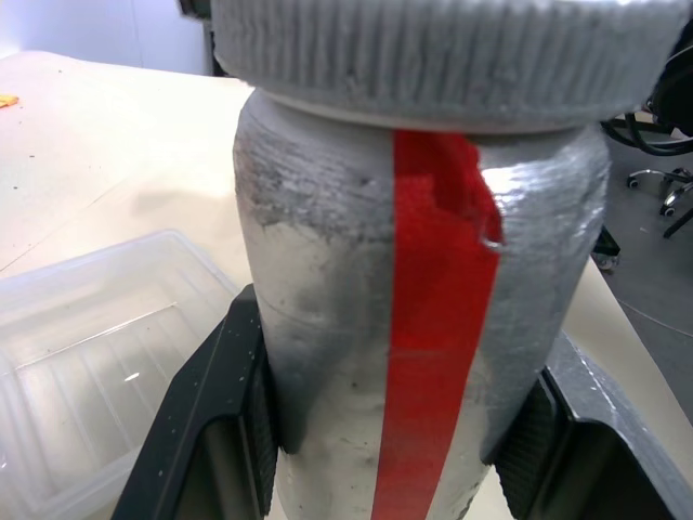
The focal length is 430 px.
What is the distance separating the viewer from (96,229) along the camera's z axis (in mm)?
322

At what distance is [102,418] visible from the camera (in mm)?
199

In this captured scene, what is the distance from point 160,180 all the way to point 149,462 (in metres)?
0.379

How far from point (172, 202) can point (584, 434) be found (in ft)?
1.181

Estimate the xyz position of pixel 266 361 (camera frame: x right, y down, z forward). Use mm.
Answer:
(-13, 16, 67)

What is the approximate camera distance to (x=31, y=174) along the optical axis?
383 millimetres

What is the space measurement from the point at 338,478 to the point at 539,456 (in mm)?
31

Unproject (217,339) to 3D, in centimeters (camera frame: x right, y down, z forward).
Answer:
(-2.1, 1.3, 6.9)

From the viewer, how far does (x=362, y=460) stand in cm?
6.5

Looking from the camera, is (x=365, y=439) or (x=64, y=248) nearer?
(x=365, y=439)

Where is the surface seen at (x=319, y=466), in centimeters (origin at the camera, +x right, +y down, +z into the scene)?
(-0.4, 3.3, 6.9)

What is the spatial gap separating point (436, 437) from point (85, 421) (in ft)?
0.654

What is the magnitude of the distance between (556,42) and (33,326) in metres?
0.287

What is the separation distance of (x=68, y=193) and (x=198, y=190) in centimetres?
10.8

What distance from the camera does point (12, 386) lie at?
20.9 cm

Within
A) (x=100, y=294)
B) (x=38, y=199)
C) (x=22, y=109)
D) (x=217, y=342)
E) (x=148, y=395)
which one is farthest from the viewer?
(x=22, y=109)

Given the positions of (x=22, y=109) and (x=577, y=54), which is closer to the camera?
(x=577, y=54)

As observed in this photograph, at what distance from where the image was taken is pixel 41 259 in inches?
11.35

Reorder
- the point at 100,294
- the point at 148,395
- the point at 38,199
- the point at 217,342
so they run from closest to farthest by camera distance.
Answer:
the point at 217,342 → the point at 148,395 → the point at 100,294 → the point at 38,199

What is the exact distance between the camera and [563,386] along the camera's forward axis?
0.061 m

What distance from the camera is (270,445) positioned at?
7.0cm

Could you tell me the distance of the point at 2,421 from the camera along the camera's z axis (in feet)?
0.636

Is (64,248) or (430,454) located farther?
(64,248)
